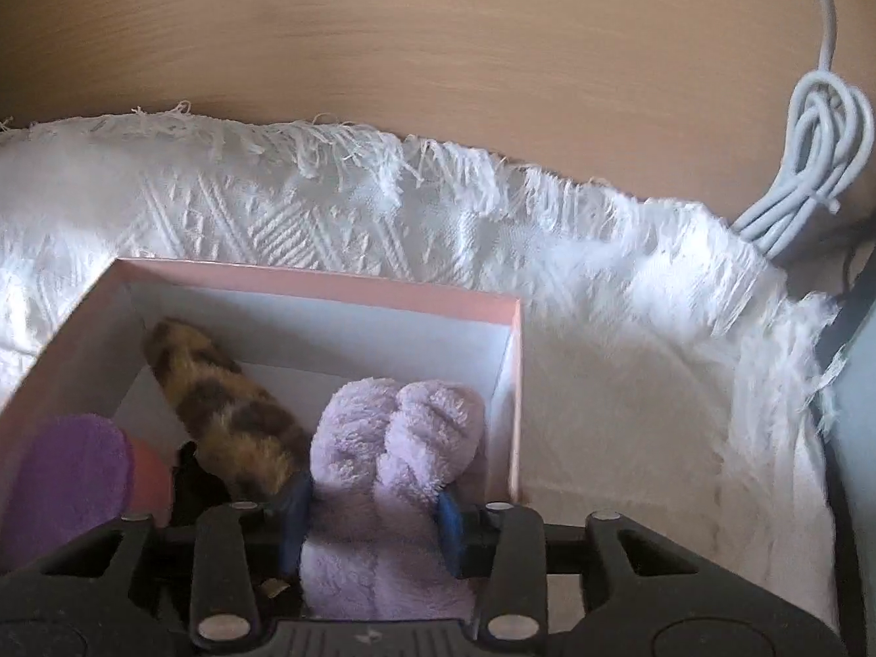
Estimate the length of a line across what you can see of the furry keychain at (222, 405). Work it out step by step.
Real span: about 3.5 cm
Edges: (190, 436), (249, 379)
Apparent span = sqrt((249 - 190)^2 + (436 - 379)^2) = 82 px
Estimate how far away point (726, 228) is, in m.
0.212
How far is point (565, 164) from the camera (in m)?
0.252
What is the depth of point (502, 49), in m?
0.216
